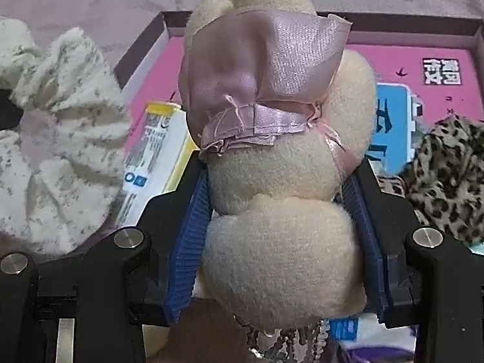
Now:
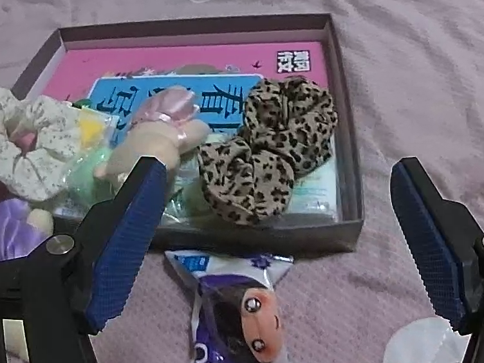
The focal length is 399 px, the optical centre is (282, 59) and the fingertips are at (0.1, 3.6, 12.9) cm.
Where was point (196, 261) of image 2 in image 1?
[344, 327]
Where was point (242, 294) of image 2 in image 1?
out of view
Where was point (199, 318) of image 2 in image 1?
out of view
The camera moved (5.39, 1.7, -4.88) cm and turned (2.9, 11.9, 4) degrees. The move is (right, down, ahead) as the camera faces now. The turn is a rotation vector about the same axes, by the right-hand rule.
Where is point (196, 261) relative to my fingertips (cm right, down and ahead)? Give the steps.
In image 1: (344, 327)
Lens distortion: too large to triangulate
Depth by eye: about 20.2 cm
Right of the camera: about -4.9 cm
Down from the camera: about 11.5 cm
Offset = (right, down, depth) - fingertips = (-4.9, 11.5, 20.2) - (0.1, 3.6, 12.9) = (-5.0, 7.9, 7.3) cm
Between the fingers? no
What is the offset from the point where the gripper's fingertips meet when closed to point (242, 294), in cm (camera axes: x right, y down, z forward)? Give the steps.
In image 1: out of view, so can't triangulate
Depth by eye: about 18.2 cm
Right of the camera: about -2.1 cm
Down from the camera: about 12.3 cm
Offset = (right, down, depth) - fingertips = (-2.1, 12.3, 18.2) - (0.1, 3.6, 12.9) = (-2.2, 8.7, 5.3) cm
Between the fingers? no
